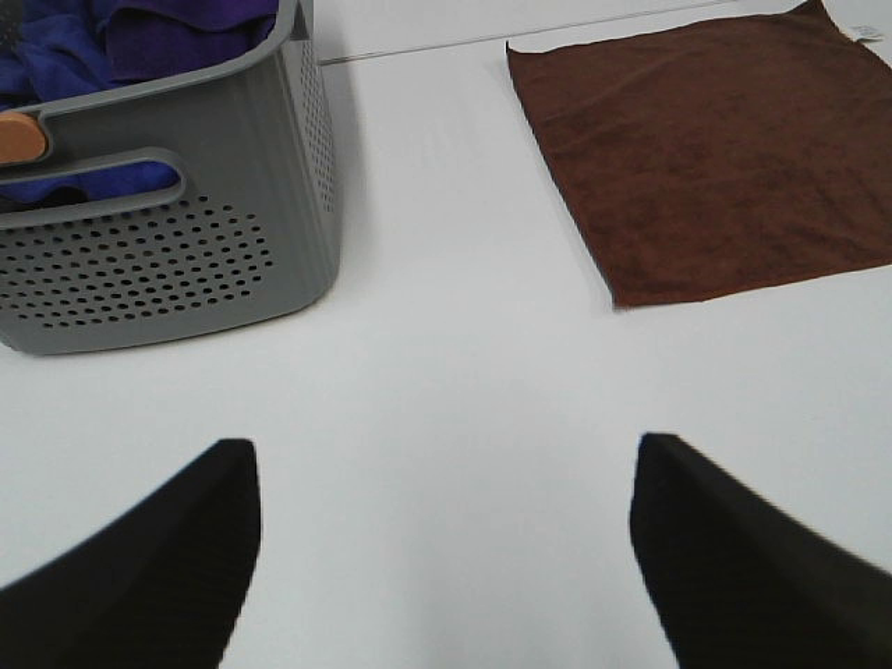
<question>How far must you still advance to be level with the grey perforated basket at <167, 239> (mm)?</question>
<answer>roughly 278 mm</answer>
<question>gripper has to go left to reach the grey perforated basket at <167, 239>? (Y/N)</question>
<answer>Y</answer>
